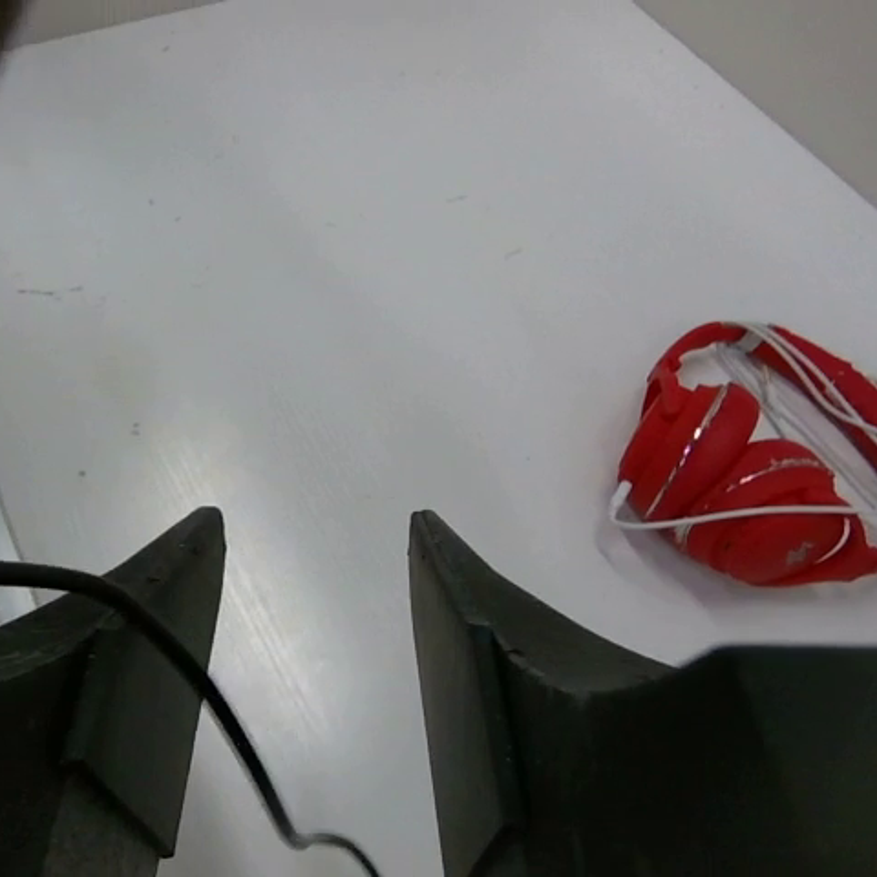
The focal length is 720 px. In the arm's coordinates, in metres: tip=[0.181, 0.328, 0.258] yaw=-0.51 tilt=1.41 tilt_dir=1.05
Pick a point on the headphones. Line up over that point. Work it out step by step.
Headphones: pixel (753, 510)
Where the gripper would land: (298, 721)
Error right in the picture ~ 0.223 m
Error up in the picture ~ 0.091 m
Picture right, in the arm's axes = (cos(yaw), sin(yaw)) = (cos(-0.51), sin(-0.51)) = (0.873, -0.488)
Picture up, in the arm's axes = (-sin(yaw), cos(yaw)) = (0.488, 0.873)
Move = error right * picture right + error up * picture up = 0.223 * (0.873, -0.488) + 0.091 * (0.488, 0.873) = (0.239, -0.029) m
New position = tip + move = (0.181, 0.328) + (0.239, -0.029) = (0.420, 0.299) m
Distance to move = sqrt(0.239**2 + (-0.029)**2) = 0.241 m
Already lined up (within 0.02 m)? 0.241 >= 0.02, so no
